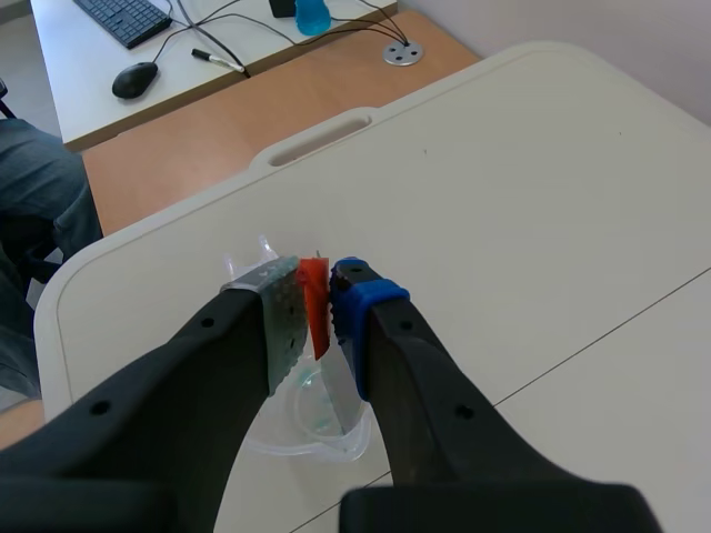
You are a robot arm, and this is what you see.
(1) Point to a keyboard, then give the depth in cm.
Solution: 121,18, 94.7 cm
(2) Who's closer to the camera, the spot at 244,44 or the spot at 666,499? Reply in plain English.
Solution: The spot at 666,499.
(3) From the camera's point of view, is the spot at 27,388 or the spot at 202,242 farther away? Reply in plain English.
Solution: the spot at 27,388
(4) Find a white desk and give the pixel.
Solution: 96,112
